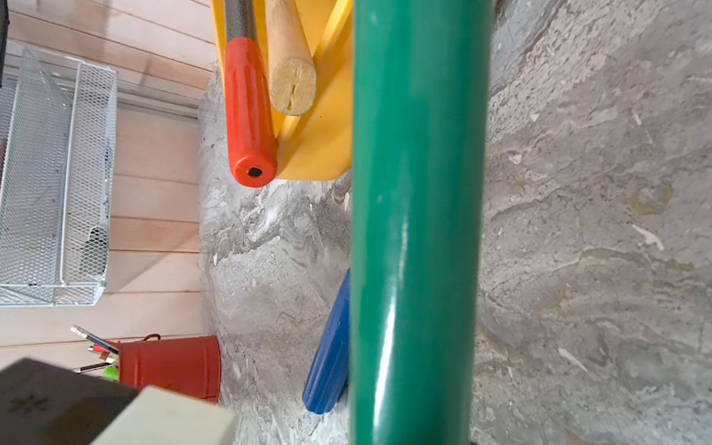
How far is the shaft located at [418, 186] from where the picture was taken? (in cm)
Estimated at 6.1 cm.
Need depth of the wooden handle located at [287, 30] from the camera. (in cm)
I'd estimate 22.7 cm.
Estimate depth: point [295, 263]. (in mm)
Around 418 mm.
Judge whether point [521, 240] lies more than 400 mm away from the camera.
No.
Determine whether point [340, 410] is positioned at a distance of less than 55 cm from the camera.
Yes.
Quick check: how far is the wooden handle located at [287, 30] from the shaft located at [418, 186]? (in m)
It comes to 0.193 m.
